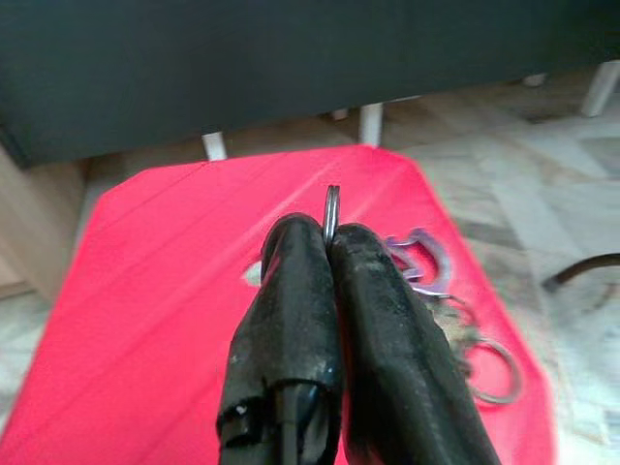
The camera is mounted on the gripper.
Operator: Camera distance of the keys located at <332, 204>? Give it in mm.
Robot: The depth of the keys located at <332, 204> is 104 mm.
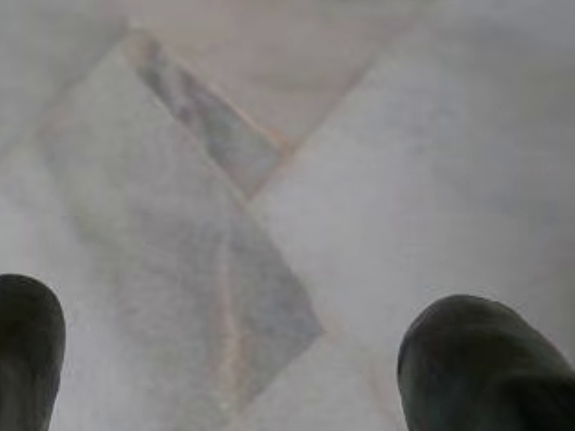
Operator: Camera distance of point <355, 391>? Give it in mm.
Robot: The depth of point <355, 391> is 638 mm.
